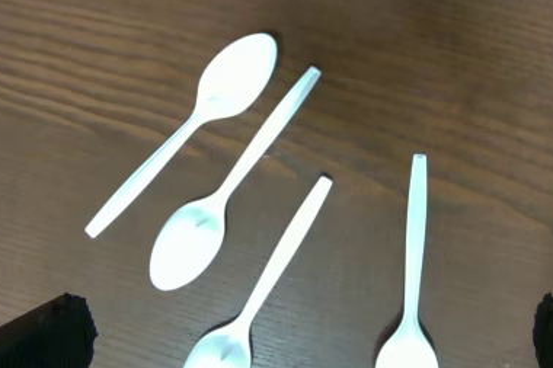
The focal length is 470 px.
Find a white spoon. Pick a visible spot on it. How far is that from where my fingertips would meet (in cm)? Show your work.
Where the fingertips would meet: at (302, 322), depth ≈ 9.5 cm
White spoon: at (189, 240), depth ≈ 29.4 cm
Ahead = object depth − fingertip depth = 29.4 − 9.5 = 19.9 cm
Right of the fingertips ≈ -7.2 cm
Down from the fingertips ≈ 1.9 cm
Distance = √(ahead² + right² + down²) = √(19.9² + (-7.2)² + 1.9²) = 21.2 cm
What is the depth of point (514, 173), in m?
0.295
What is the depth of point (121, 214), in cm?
29.9
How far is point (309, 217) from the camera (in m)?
0.295
